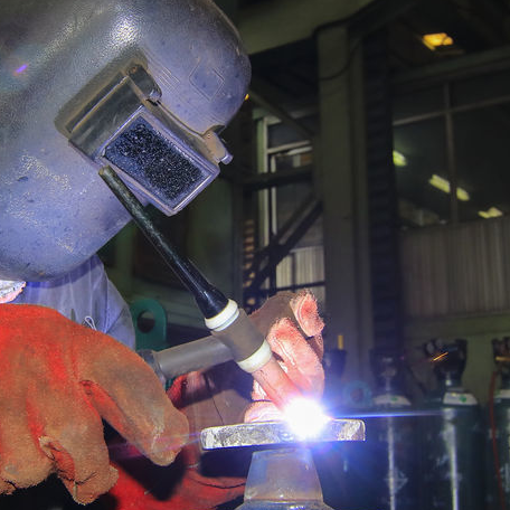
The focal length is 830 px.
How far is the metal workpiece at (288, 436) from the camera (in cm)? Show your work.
Edges: (197, 438), (365, 428)
Actual span: about 21.8 cm
Span in the image = sqrt((365 - 197)^2 + (438 - 428)^2) = 168 px
Distance from the camera = focal length * actual span / span in the image = 830 * 21.8 / 168 = 107.7 cm
